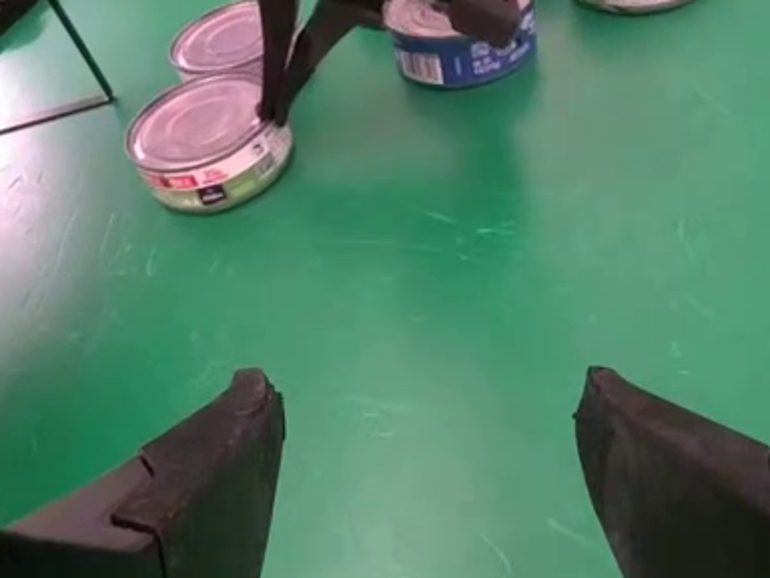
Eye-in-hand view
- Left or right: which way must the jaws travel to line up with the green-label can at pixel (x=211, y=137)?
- Left, that's it.
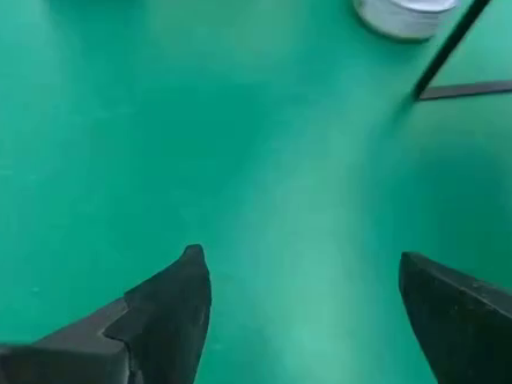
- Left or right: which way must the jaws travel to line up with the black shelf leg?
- Right, that's it.
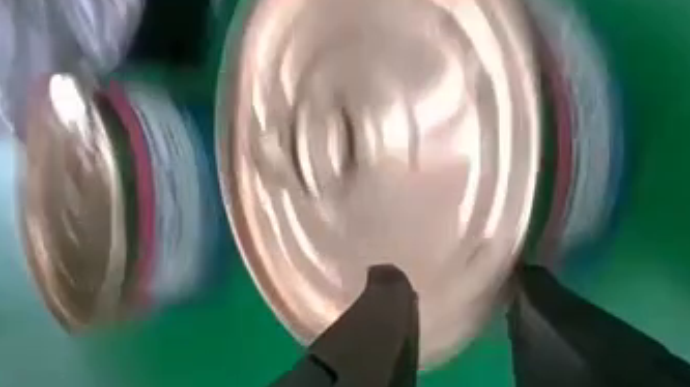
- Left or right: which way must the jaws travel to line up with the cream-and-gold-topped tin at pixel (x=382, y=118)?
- Left, that's it.
